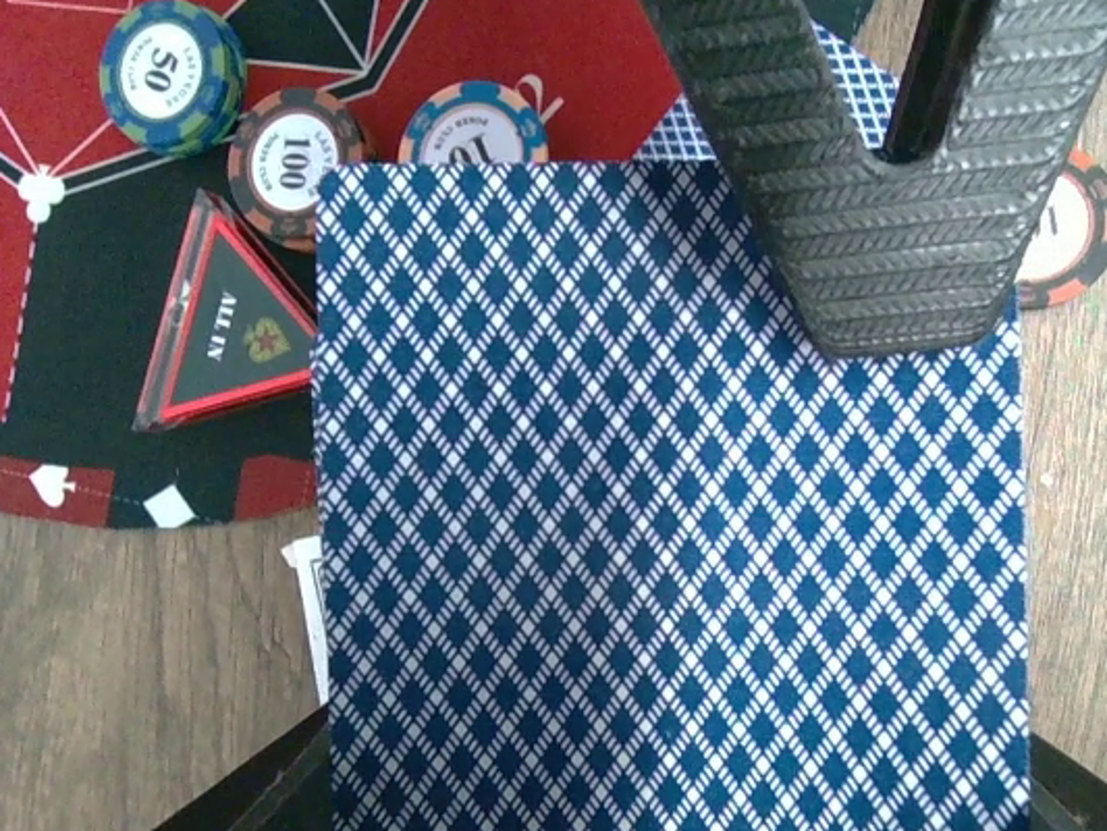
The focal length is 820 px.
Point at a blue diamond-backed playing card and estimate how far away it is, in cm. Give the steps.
Position in the image: (676, 574)
Endpoints: (324, 528), (1023, 513)
Apparent size = √((1023 - 324)² + (528 - 513)²) = 699 px
Real size ≈ 6.2 cm
Distance from the camera = focal length · real size / apparent size = 820 · 6.2 / 699 = 7.3 cm
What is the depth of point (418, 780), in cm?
7.5
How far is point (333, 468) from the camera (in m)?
0.074
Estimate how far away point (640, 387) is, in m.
0.072
